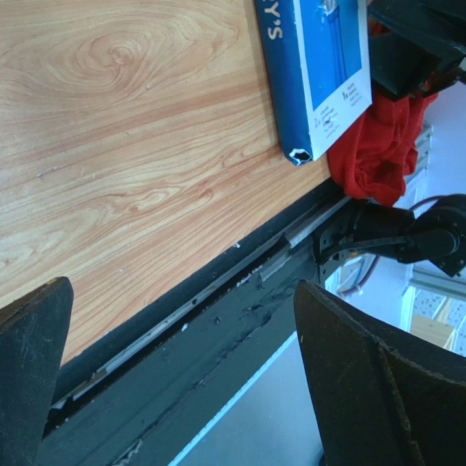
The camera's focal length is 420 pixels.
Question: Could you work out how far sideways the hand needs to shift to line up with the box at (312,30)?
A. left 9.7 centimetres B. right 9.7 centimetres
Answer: B

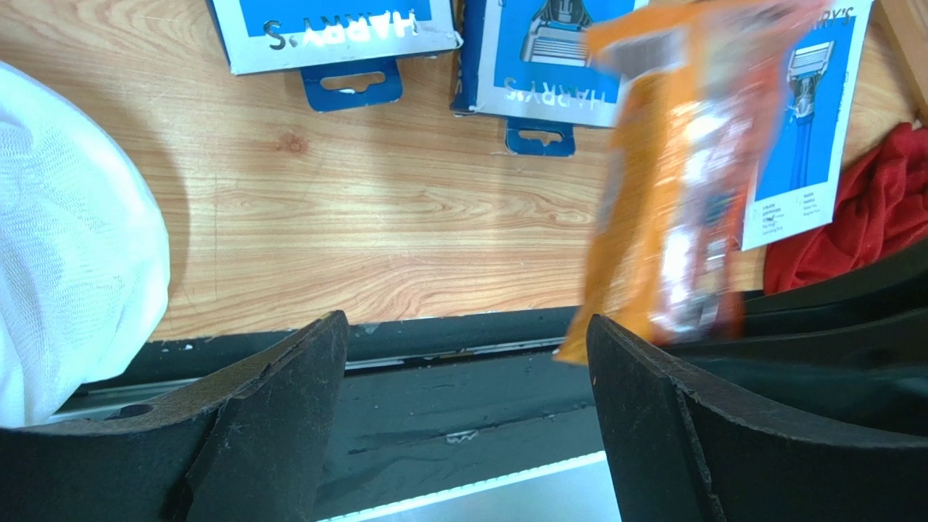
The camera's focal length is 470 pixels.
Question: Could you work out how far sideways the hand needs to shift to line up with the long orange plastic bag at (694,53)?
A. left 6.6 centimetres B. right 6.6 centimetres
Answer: B

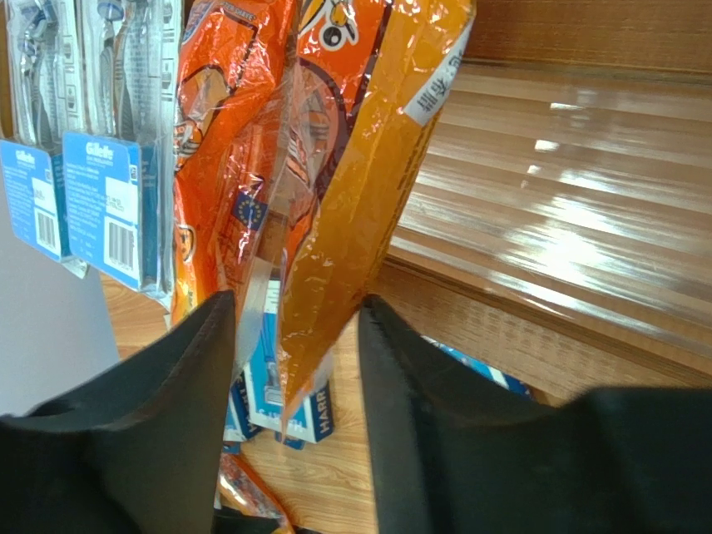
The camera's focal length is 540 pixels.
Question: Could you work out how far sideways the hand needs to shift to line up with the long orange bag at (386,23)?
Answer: Right 2.0 centimetres.

